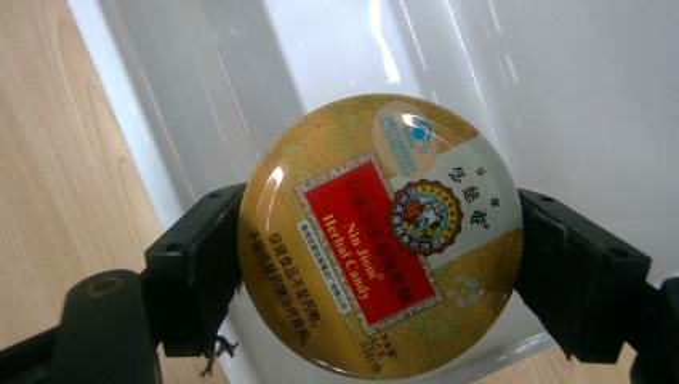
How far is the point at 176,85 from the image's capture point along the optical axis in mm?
214

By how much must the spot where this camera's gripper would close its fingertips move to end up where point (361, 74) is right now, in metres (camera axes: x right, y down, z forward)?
(0.005, -0.082, 0.110)

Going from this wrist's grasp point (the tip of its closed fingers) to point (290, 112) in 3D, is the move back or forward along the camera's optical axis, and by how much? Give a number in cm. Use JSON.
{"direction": "forward", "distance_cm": 10.8}

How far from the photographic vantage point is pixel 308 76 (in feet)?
0.723

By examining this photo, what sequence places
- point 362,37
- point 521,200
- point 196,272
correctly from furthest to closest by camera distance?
point 362,37
point 521,200
point 196,272

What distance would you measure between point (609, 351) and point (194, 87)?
22.7 centimetres

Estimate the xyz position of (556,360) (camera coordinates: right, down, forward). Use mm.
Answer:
(152, 119, 242)

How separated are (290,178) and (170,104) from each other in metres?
0.173

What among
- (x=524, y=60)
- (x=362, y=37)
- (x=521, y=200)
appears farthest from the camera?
(x=362, y=37)

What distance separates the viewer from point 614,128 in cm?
17.2

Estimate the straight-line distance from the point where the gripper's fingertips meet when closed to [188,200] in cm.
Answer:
14.7

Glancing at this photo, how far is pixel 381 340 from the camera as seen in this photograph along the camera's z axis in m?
0.081

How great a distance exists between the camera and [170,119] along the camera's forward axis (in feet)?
0.705

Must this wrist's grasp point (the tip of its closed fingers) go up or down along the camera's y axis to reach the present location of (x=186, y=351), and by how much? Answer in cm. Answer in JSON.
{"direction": "down", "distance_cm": 2.6}

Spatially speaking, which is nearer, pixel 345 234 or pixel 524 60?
pixel 345 234

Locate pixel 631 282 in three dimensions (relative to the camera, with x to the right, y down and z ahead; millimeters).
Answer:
(54, 17, 64)

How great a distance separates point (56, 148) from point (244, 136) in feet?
0.369

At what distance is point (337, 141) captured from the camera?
0.078m

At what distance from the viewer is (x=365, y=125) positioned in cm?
7.8

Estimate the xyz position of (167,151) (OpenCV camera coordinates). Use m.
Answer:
(-0.107, -0.025, 0.215)

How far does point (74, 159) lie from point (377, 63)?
0.645ft

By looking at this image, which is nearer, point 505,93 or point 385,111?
point 385,111

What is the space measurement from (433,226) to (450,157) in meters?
0.016

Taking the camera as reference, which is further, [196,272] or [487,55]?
[487,55]

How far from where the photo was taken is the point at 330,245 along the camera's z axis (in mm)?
79

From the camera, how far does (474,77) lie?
225 millimetres
